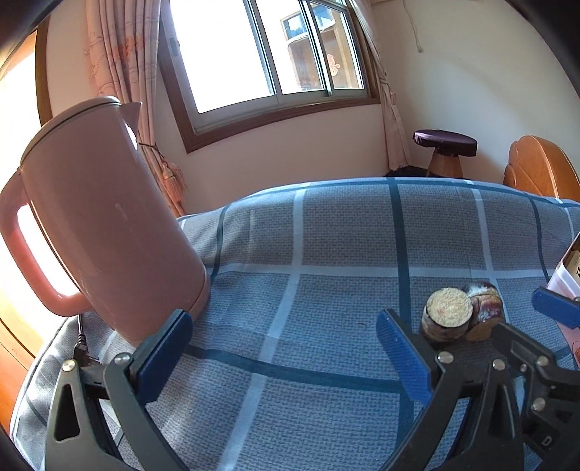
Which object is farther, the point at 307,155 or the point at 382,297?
the point at 307,155

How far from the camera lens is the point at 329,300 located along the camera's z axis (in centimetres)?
18.9

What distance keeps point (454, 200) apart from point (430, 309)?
134mm

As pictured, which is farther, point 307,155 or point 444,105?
point 444,105

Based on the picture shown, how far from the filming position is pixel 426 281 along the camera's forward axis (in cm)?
16.9

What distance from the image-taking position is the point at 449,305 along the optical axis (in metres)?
0.118

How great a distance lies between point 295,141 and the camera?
3.860 feet

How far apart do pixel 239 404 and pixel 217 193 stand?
95.9cm

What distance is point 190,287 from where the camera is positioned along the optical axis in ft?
0.672

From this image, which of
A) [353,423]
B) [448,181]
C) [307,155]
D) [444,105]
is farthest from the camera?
[444,105]

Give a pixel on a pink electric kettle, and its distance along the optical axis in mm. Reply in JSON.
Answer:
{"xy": [97, 213], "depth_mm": 129}

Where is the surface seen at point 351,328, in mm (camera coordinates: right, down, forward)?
(54, 64, 163)

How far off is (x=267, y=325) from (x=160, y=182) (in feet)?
2.385

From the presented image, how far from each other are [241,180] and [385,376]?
103.8 centimetres

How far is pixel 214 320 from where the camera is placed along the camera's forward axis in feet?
0.648

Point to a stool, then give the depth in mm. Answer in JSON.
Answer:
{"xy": [445, 151], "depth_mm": 1311}

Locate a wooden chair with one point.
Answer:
[540, 167]

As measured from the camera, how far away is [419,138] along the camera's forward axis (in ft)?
4.567

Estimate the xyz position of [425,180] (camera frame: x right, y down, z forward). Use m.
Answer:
(0.159, -0.075, 0.203)

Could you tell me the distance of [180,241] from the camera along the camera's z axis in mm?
208
